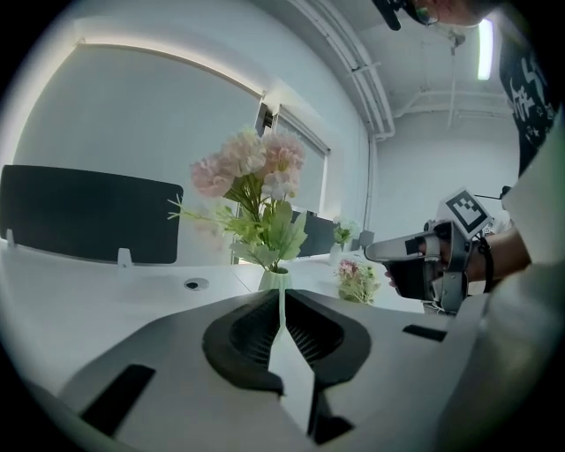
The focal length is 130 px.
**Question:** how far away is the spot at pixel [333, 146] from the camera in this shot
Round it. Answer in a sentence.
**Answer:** The camera is 1.17 m from the spot at pixel [333, 146].

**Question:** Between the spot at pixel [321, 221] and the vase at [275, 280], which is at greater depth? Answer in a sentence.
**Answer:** It would be the spot at pixel [321, 221].

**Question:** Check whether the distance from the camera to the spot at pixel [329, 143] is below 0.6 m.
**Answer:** Nope.

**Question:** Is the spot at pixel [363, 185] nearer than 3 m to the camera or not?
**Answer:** Yep.

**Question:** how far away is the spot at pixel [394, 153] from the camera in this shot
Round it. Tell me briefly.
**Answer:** Maybe 1.75 m.

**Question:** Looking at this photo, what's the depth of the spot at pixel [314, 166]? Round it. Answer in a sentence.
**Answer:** That's 1.12 m.

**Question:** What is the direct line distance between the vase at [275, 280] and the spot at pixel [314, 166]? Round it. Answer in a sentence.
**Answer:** It comes to 1.18 m.

